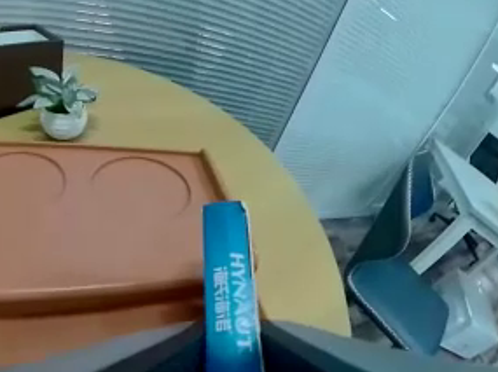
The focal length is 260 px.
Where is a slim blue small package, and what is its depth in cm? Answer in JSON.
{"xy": [231, 336], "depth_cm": 9.8}
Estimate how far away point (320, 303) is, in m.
0.27
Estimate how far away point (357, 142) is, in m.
1.32
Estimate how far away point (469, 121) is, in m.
1.67
